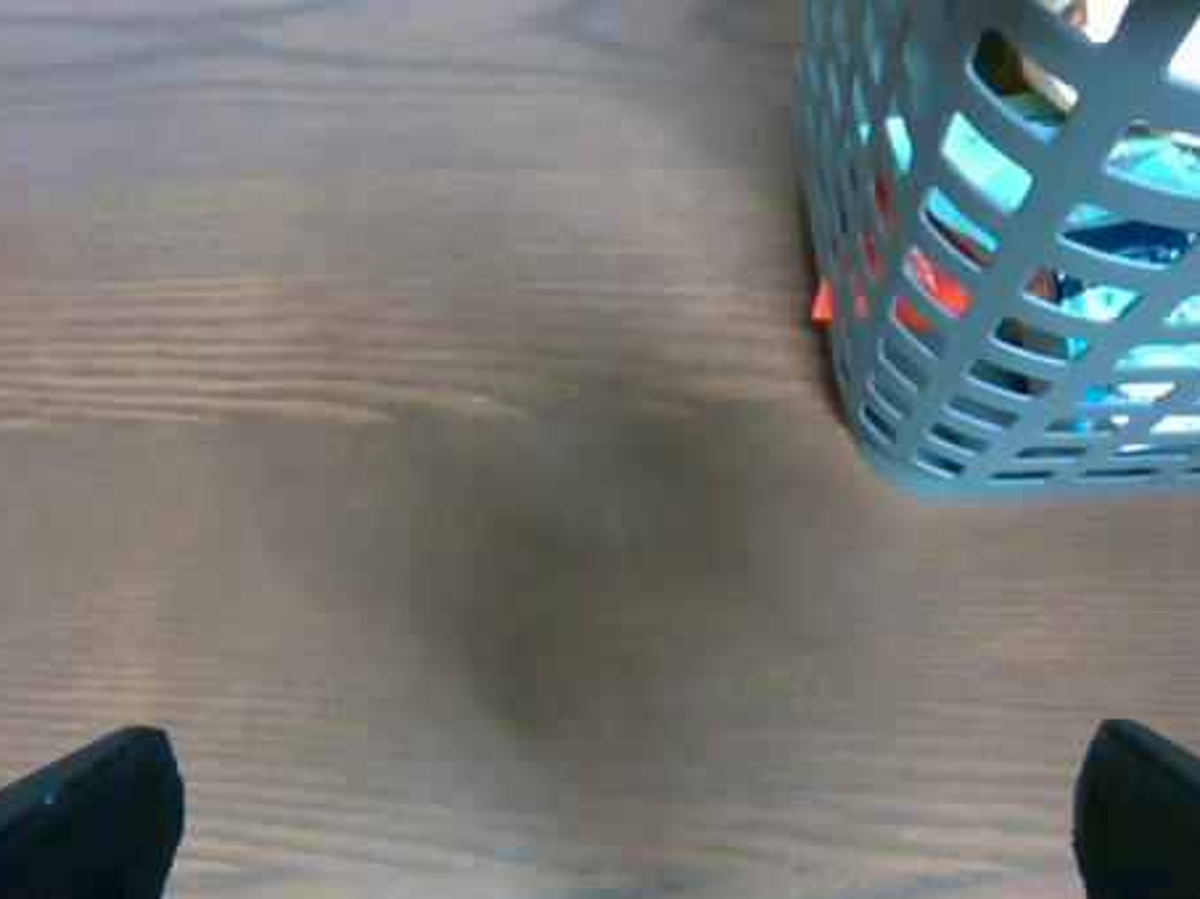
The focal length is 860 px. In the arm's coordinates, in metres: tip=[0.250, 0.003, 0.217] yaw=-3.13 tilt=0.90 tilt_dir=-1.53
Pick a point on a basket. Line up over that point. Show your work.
Basket: at (1122, 268)
Spot straight below the gripper: (601, 854)
Gap right in the picture ≈ 0.114 m
Gap up in the picture ≈ 0.109 m
Picture right, in the arm's axes = (cos(yaw), sin(yaw)) = (cos(-3.13), sin(-3.13)) = (-1.000, -0.012)
Picture up, in the arm's axes = (-sin(yaw), cos(yaw)) = (0.012, -1.000)
Move = gap right × picture right + gap up × picture up = 0.114 × (-1.000, -0.012) + 0.109 × (0.012, -1.000) = (-0.113, -0.110) m
New position = tip + move = (0.250, 0.003) + (-0.113, -0.110) = (0.137, -0.107) m
Distance to move = √((-0.113)² + (-0.110)²) = 0.158 m
Lined up before the move (within 0.02 m)? 0.158 ≥ 0.02, so no
